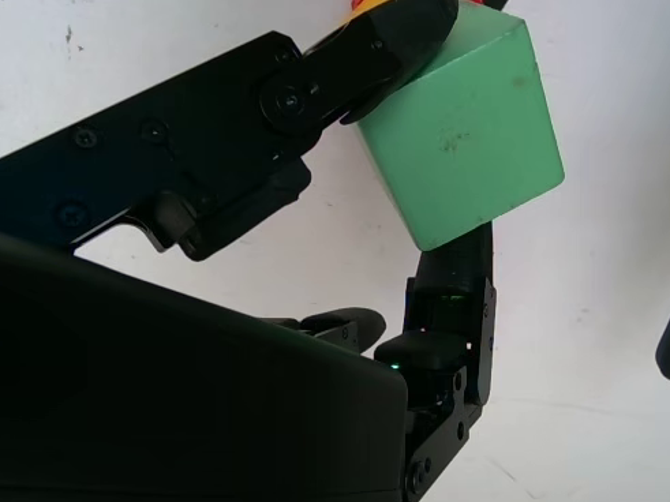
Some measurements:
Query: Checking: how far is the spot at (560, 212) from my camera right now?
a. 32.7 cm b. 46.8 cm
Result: a.
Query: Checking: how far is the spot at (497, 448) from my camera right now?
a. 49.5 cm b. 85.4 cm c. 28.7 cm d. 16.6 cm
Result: a.
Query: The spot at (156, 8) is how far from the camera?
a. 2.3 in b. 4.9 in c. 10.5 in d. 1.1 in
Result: c.
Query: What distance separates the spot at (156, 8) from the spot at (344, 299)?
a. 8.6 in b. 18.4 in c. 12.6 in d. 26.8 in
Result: a.
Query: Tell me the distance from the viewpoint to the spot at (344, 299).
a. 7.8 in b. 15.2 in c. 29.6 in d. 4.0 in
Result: b.
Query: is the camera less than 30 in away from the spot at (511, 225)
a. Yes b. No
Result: a.
